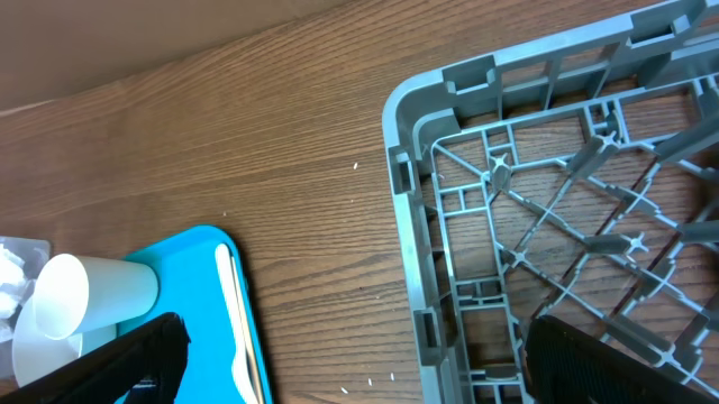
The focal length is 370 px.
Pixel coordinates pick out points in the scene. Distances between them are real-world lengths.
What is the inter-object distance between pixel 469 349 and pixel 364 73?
254mm

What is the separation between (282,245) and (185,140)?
181 millimetres

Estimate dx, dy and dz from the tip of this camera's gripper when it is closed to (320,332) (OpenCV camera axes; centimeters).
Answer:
(-3.2, 8.4, 23.1)

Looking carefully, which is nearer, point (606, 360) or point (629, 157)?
point (606, 360)

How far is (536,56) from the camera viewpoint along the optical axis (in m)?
0.190

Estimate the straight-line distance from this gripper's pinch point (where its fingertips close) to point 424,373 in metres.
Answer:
0.118

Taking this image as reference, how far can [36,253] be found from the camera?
47.6 centimetres

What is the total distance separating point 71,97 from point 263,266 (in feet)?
1.362

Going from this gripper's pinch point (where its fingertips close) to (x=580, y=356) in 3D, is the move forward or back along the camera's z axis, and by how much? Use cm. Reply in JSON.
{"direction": "back", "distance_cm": 2.1}

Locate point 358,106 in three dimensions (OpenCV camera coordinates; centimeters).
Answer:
(0.2, -8.8, 34.1)

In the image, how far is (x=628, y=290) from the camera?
0.245m

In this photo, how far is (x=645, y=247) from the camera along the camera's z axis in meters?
0.241

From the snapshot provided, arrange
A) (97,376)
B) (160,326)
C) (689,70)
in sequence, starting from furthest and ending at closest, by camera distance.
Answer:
1. (689,70)
2. (160,326)
3. (97,376)

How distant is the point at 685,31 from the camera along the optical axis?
0.183 m

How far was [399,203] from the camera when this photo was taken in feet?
0.687

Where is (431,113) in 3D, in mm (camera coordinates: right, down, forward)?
(51, -58, 247)

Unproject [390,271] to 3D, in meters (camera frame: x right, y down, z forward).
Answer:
(0.029, 0.060, 0.309)

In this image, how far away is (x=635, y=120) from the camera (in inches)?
10.01

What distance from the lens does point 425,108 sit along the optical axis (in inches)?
9.32

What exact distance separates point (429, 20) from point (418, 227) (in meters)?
0.209

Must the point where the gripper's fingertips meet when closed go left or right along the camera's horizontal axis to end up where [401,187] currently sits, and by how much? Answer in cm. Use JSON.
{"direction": "right", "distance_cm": 2.6}

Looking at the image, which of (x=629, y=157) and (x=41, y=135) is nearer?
(x=629, y=157)

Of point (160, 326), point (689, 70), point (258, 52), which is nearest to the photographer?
point (160, 326)

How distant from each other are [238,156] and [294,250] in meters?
0.122

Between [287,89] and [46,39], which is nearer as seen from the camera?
[287,89]

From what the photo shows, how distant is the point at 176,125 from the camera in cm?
42.9

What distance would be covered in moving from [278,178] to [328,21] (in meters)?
0.166
